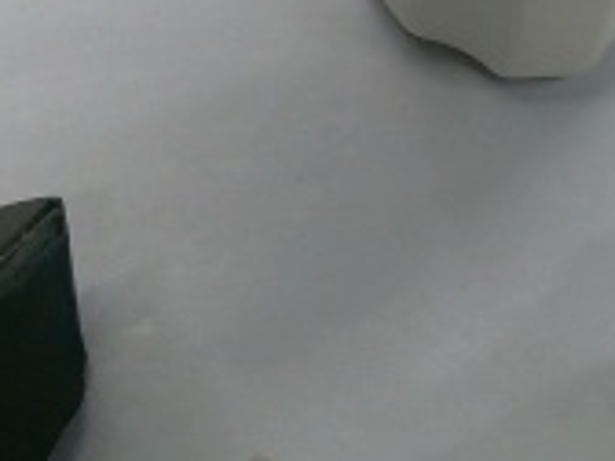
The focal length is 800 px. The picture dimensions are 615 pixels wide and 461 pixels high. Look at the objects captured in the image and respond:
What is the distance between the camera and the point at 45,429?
0.282ft

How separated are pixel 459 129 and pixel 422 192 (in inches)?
0.48

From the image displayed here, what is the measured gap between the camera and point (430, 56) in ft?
0.407

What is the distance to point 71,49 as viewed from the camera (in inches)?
4.99

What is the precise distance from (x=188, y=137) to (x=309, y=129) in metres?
0.018

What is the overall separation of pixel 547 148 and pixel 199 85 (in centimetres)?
5.3

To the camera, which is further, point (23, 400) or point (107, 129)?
point (107, 129)

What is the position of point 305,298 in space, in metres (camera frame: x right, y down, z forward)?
(0.000, 0.009, 0.107)

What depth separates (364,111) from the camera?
0.394 ft

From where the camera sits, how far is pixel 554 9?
4.18 inches

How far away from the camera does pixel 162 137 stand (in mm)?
119

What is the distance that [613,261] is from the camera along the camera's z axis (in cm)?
10.8

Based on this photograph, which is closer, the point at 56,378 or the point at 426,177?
the point at 56,378

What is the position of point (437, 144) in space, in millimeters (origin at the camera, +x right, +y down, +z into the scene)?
(19, -13, 117)

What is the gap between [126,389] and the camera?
0.336ft

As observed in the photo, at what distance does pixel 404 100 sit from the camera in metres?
0.121

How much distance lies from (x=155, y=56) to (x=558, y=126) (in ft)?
0.205

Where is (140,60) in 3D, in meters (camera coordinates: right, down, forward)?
(-0.026, -0.026, 0.125)
